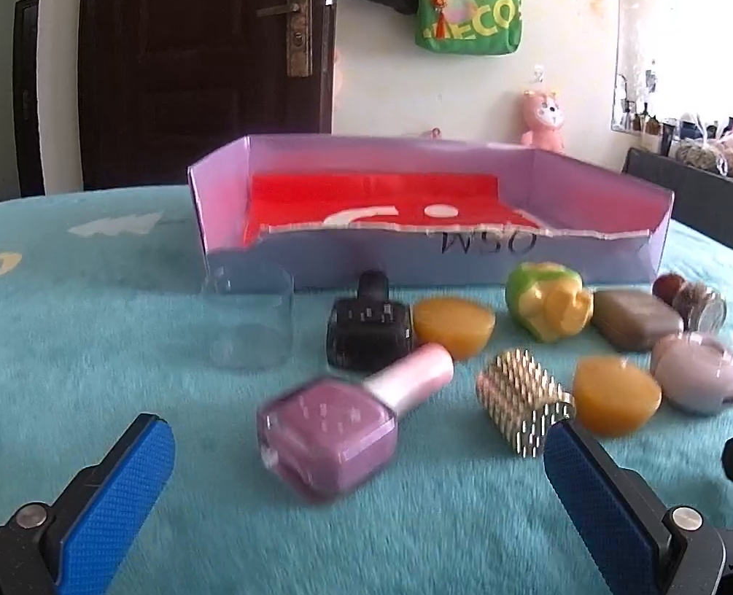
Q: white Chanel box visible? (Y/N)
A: N
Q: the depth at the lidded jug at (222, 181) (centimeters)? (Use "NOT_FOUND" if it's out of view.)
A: NOT_FOUND
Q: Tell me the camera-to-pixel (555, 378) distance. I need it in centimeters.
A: ~18.0 centimeters
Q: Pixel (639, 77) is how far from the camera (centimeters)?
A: ~132.2 centimeters
